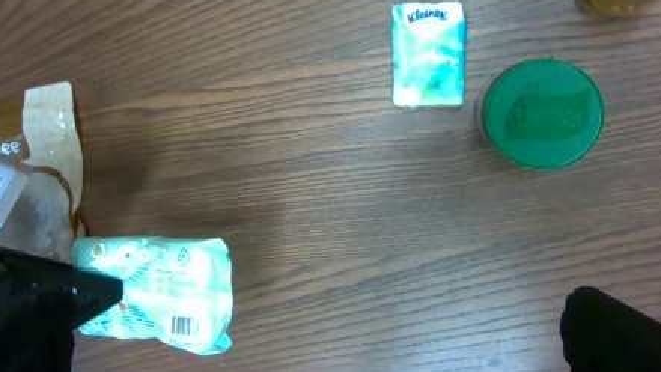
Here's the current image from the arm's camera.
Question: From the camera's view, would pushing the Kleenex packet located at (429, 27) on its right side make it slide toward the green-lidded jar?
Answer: no

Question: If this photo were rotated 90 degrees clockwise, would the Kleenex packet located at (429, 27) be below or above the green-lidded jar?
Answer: above

